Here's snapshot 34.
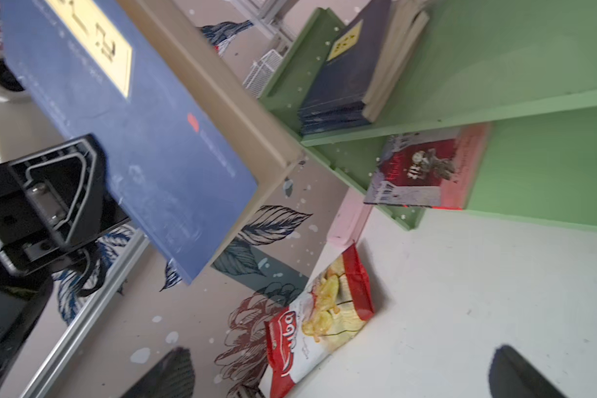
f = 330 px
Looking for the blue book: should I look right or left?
left
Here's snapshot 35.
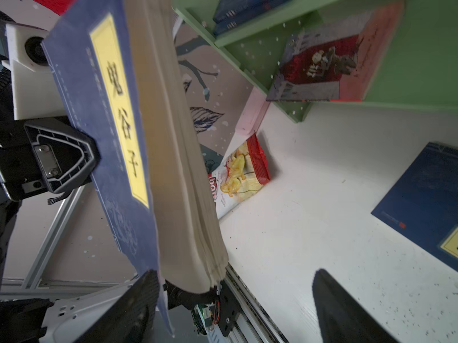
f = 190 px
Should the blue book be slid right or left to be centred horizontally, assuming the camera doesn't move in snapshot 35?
left
